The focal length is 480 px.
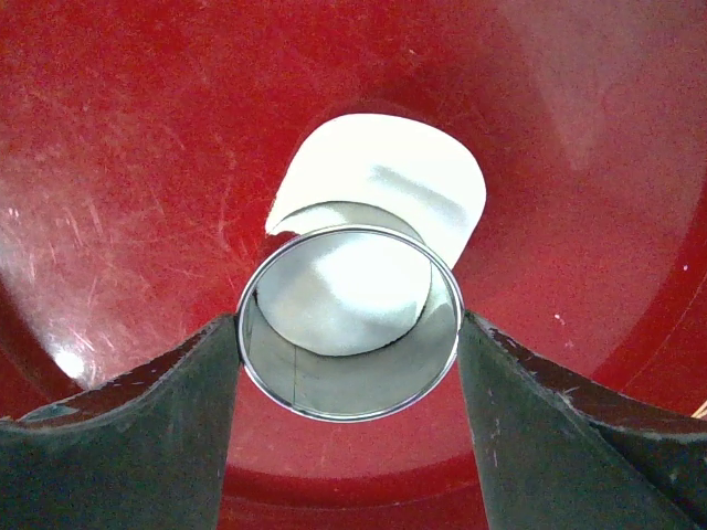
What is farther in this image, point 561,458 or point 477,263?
point 477,263

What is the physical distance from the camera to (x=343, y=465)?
216 mm

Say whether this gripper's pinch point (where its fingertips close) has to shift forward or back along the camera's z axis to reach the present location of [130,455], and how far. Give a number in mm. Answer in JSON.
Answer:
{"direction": "back", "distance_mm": 79}

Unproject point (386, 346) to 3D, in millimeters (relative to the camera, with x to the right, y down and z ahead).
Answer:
(11, 28, 165)

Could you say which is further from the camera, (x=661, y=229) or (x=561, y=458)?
(x=661, y=229)

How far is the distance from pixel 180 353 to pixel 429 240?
0.088 m

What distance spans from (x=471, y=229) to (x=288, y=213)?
61mm

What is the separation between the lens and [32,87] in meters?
0.139

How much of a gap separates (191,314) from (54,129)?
74 mm

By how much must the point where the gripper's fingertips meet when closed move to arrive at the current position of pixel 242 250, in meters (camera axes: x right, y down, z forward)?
(-0.038, -0.023, 0.017)

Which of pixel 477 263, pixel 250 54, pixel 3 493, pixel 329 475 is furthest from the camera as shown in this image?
pixel 329 475

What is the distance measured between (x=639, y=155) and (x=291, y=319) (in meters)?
0.132

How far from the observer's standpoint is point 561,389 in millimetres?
85

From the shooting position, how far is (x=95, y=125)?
144 millimetres

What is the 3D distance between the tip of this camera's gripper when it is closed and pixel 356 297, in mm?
10

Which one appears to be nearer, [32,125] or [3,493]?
[3,493]

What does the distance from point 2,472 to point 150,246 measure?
122mm

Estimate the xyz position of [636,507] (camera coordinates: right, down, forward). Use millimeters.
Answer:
(35, 30, 58)

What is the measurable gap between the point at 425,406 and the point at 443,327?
0.221ft

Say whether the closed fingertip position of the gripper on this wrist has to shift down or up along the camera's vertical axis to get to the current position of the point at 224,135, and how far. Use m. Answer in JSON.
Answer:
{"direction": "up", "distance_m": 0.059}

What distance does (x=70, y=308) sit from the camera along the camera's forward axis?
0.560ft

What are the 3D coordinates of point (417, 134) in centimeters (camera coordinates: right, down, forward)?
(1.9, -4.0, 14.4)

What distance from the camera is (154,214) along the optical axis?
158 millimetres

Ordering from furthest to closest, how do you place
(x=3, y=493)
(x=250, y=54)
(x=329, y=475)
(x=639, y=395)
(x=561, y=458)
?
(x=329, y=475), (x=639, y=395), (x=250, y=54), (x=561, y=458), (x=3, y=493)

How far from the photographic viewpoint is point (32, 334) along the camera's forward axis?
0.174 m

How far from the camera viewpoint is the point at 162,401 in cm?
8.2

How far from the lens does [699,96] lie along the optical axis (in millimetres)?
156
